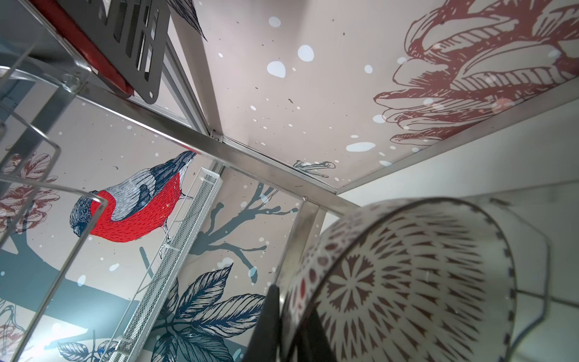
How far off is point [192, 230] from whoever took this picture?
approx. 21.4 in
Along the viewing direction, how far away is point [273, 48]?
approx. 11.1 in
Determine the distance from point [192, 230] to point [327, 51].
approx. 20.0 in
